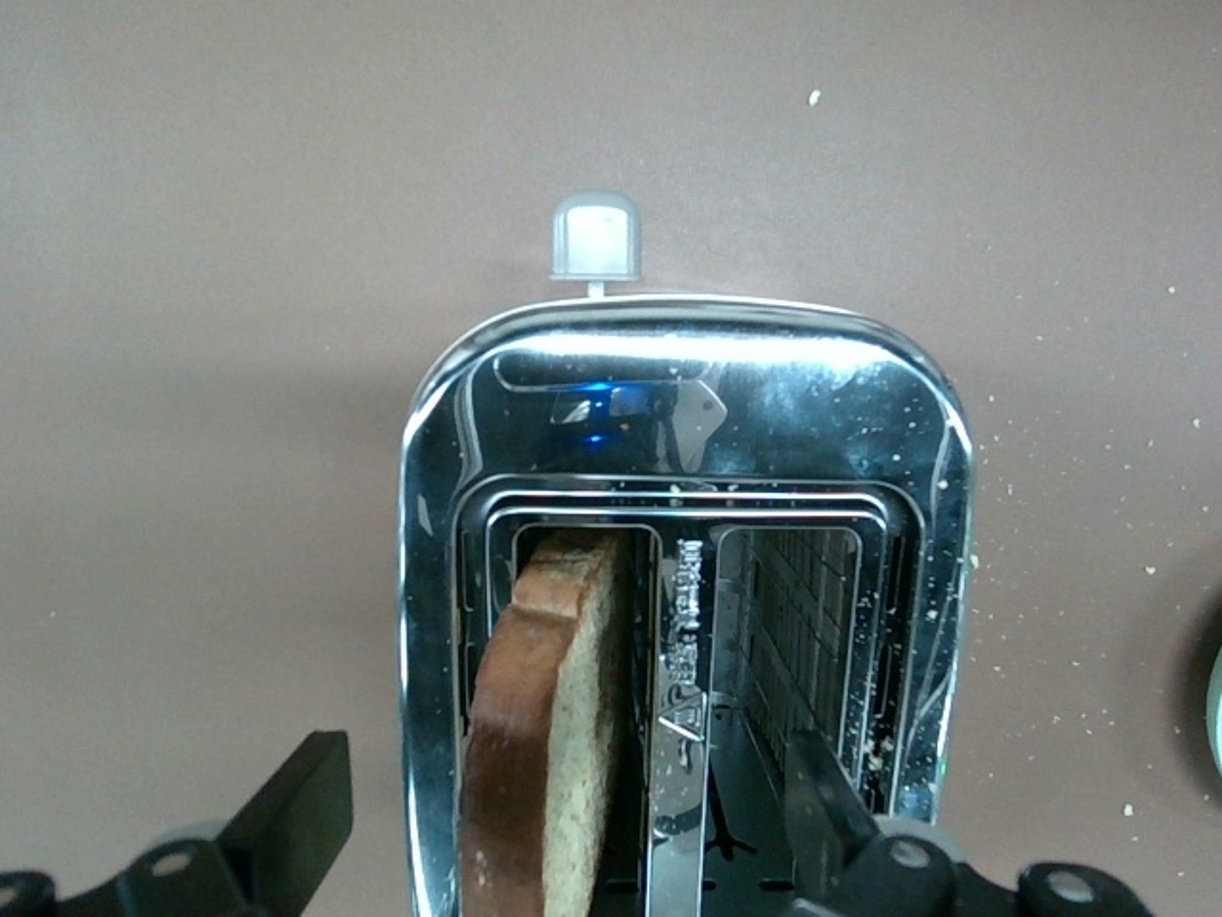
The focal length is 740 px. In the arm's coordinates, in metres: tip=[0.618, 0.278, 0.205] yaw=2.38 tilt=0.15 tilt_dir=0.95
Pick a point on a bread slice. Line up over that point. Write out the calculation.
Bread slice: pixel (548, 705)
Spot straight below the gripper: (570, 746)
Error right in the image ~ -0.004 m
Error up in the image ~ 0.014 m
Image right, in the arm's axes = (cos(yaw), sin(yaw)) = (cos(2.38), sin(2.38)) = (-0.724, 0.690)
Image up, in the arm's axes = (-sin(yaw), cos(yaw)) = (-0.690, -0.724)
Move = error right * image right + error up * image up = -0.004 * (-0.724, 0.690) + 0.014 * (-0.690, -0.724) = (-0.007, -0.013) m
Goal = tip + move = (0.618, 0.278) + (-0.007, -0.013) = (0.611, 0.265) m
Distance to move = sqrt((-0.007)**2 + (-0.013)**2) = 0.015 m
Lined up already (within 0.02 m)? 0.015 < 0.02, so yes
